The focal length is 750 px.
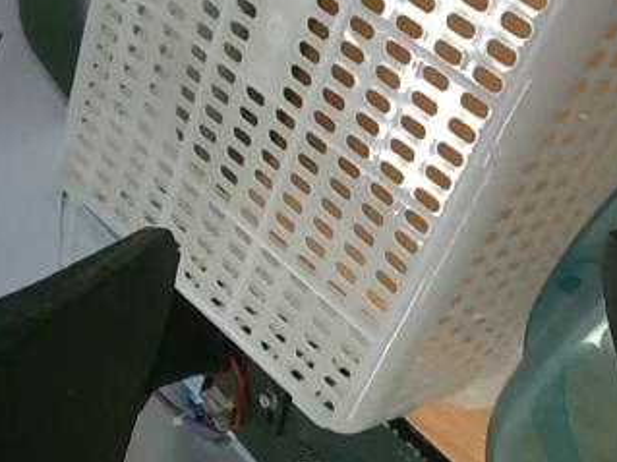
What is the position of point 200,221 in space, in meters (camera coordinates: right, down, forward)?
(-0.045, -0.005, 0.329)

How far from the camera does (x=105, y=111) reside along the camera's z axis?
350 mm

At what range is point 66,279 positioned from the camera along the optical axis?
4.78 inches

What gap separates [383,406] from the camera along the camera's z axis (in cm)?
30.5

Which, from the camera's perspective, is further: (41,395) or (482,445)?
(482,445)

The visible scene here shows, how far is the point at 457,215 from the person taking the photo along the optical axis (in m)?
0.244

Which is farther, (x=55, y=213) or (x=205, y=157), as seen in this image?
(x=55, y=213)

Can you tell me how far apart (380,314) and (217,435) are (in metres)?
0.388

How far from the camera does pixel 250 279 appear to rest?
32.1cm

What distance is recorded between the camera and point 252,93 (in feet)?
0.958

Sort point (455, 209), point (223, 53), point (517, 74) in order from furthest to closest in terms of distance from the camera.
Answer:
point (223, 53) > point (455, 209) > point (517, 74)

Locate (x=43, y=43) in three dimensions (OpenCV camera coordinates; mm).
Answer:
(-237, -171, 702)

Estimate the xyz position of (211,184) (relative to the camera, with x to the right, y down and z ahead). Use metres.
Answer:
(-0.039, -0.020, 0.318)

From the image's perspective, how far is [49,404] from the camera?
0.109 meters

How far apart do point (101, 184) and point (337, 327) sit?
14.0 centimetres

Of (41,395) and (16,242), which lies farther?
(16,242)

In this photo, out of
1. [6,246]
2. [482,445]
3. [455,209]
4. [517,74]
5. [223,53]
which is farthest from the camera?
[6,246]

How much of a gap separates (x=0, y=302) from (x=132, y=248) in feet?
0.099

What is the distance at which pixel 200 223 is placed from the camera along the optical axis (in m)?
0.329

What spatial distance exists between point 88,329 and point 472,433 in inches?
12.83

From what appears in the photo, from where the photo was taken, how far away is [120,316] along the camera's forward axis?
0.433 feet

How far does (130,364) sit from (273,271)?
6.90 inches

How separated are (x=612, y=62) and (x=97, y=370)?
0.172 metres
